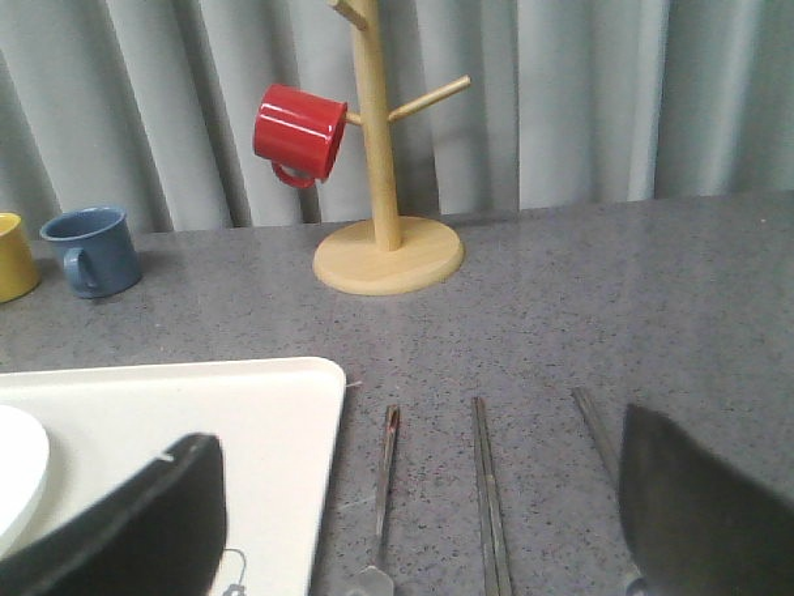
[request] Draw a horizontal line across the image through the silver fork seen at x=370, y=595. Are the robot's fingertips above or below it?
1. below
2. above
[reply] 2
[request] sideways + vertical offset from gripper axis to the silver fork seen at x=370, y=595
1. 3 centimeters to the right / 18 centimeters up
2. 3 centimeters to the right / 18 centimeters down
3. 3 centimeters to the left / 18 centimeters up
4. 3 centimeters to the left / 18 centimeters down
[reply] 4
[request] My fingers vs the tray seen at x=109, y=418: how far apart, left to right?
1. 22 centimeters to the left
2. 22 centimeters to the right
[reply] 1
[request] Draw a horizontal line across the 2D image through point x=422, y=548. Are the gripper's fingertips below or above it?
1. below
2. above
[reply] 2
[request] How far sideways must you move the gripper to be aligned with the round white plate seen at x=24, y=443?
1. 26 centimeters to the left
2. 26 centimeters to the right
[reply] 1
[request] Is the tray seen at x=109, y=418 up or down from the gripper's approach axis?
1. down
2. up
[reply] 1
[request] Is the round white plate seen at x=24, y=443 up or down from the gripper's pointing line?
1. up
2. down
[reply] 2
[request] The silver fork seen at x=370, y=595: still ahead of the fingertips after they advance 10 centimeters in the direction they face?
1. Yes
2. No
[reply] 1
